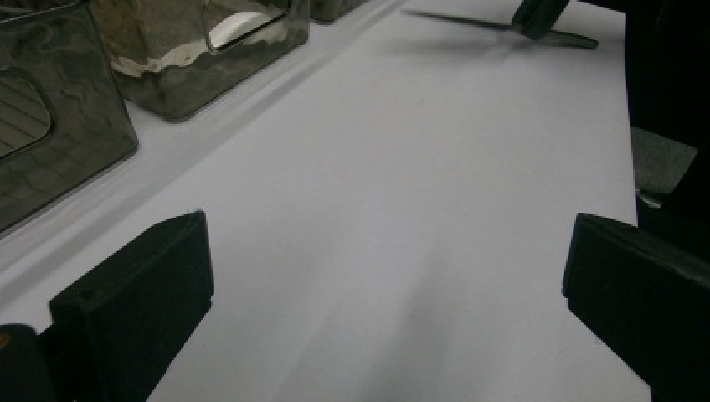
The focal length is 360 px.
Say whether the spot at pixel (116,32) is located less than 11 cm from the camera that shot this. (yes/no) no
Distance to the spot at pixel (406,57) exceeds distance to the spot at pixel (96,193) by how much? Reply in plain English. 13 cm, approximately.
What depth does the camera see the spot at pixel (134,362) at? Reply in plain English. That's 6 cm.
